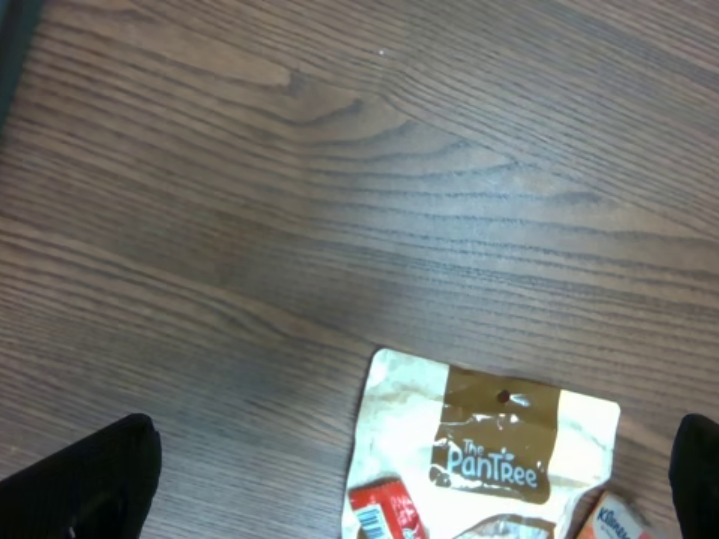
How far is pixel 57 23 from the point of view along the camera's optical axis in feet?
0.846

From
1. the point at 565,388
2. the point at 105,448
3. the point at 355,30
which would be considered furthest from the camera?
the point at 565,388

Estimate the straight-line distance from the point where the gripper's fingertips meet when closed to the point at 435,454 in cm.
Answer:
18.3

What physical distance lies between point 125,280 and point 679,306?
1.045ft

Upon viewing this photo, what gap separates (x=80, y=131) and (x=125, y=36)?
0.053 meters

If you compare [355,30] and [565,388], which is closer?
[355,30]

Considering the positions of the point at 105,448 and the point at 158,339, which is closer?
the point at 105,448

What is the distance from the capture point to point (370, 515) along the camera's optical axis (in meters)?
0.265

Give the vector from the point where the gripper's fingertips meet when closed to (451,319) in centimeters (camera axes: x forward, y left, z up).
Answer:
(18.1, -4.4, 0.5)

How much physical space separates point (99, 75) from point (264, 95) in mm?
82

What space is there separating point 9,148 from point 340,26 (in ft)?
0.590

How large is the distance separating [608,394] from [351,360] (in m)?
0.158

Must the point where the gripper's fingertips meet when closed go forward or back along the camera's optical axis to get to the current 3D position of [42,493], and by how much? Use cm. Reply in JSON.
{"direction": "back", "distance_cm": 2.3}

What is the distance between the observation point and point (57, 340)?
0.273 metres

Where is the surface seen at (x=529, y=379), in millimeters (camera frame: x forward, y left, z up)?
(279, -101, -65)

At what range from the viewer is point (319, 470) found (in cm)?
28.3

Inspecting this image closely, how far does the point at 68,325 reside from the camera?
27.2cm

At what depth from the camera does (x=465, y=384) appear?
0.273 metres

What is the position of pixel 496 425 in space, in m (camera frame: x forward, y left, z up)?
(0.266, -0.077, -0.088)

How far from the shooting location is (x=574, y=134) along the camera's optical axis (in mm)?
266

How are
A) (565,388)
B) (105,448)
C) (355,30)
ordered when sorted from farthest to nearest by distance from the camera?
(565,388), (355,30), (105,448)

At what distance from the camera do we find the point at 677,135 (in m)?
0.267

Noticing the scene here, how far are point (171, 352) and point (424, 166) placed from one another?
17.1cm

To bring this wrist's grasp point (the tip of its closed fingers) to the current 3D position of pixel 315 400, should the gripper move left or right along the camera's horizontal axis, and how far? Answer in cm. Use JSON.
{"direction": "left", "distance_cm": 3.3}

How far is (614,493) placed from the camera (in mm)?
288

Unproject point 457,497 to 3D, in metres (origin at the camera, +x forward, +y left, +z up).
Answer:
(0.261, -0.054, -0.125)
